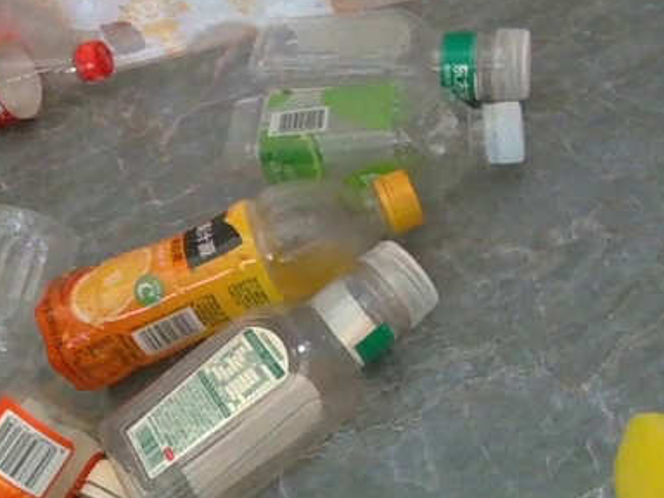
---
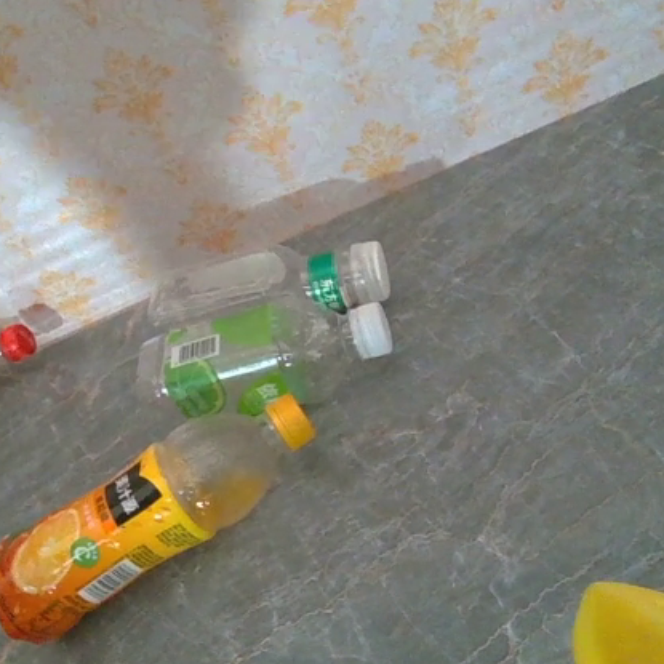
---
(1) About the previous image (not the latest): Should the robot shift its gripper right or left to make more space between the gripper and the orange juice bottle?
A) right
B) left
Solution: A
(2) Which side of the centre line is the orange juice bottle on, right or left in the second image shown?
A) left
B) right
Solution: A
